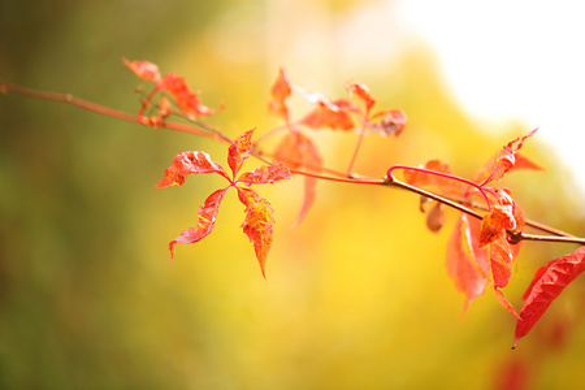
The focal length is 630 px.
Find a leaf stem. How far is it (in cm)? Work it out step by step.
Pixel: (443, 176)
Edges: (390, 167), (486, 195)
Span in the image = √((486 - 390)² + (195 - 167)²) = 100 px
True span ≈ 4.8 cm
Distance from the camera = focal length · true span / span in the image = 630 · 4.8 / 100 = 30.2 cm
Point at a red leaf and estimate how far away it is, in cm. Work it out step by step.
Pixel: (467, 259)
Edges: (462, 315), (463, 215)
Span in the image = √((463 - 462)² + (315 - 215)²) = 100 px
True span ≈ 5.8 cm
Distance from the camera = focal length · true span / span in the image = 630 · 5.8 / 100 = 36.5 cm
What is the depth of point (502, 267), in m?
0.282
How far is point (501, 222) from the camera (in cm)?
27.6
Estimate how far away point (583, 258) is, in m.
0.290
